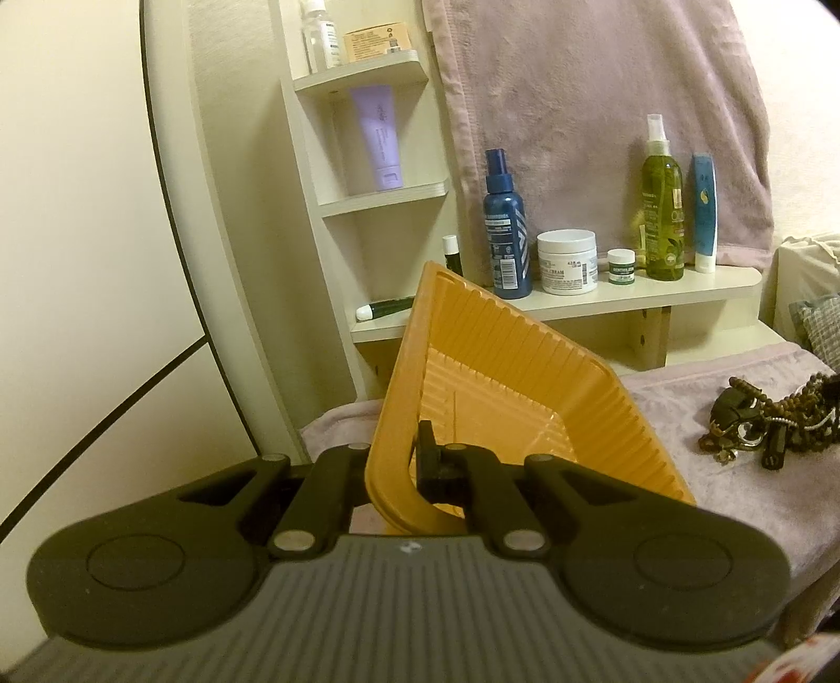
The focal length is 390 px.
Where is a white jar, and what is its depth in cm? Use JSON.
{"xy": [567, 259], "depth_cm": 36.3}
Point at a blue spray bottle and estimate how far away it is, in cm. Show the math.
Position in the image: (506, 231)
Edges: (485, 226), (525, 221)
Size in pixels = √((525 − 485)² + (226 − 221)²) = 40 px
Physical size ≈ 4.0 cm
Distance from the camera = focal length × physical size ÷ size in pixels = 390 × 4.0 ÷ 40 = 39.0 cm
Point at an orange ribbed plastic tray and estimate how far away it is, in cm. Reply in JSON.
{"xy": [503, 389], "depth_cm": 35.7}
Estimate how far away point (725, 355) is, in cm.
37.7
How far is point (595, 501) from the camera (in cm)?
7.2
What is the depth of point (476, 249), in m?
0.42
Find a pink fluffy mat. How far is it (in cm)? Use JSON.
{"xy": [724, 504], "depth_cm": 20.0}
